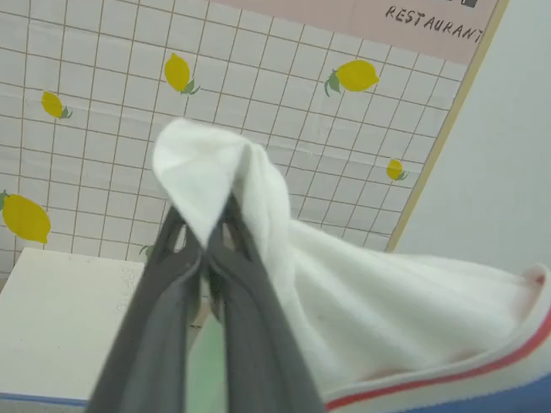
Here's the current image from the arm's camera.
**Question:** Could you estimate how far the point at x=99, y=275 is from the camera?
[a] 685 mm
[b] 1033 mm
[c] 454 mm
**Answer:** [a] 685 mm

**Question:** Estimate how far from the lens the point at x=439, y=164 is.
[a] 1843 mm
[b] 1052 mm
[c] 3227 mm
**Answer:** [b] 1052 mm

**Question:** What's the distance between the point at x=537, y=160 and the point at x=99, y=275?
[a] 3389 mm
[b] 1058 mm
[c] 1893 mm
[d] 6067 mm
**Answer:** [b] 1058 mm

